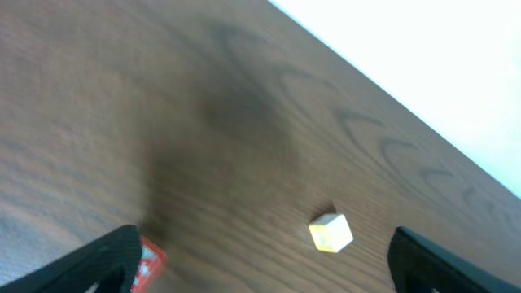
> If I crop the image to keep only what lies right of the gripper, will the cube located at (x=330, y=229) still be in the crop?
Yes
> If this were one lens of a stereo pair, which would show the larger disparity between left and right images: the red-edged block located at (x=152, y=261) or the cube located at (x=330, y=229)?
The red-edged block
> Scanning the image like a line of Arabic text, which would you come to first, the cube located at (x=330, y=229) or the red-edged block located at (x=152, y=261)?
The cube
